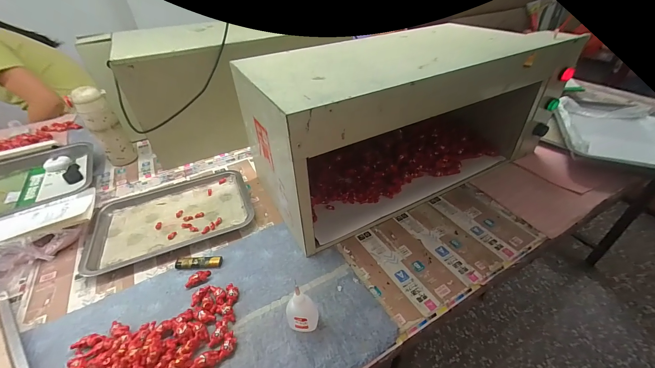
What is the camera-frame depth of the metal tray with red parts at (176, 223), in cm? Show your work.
Opposite edges: (81, 254), (251, 198)
Physical size across the line of sight ≈ 39.1 cm
Size in pixels = √((251 − 81)² + (254 − 198)²) = 179 px
Focal length ≈ 280 px
Depth = focal length × physical size / size in pixels = 280 × 39.1 / 179 = 61.2 cm
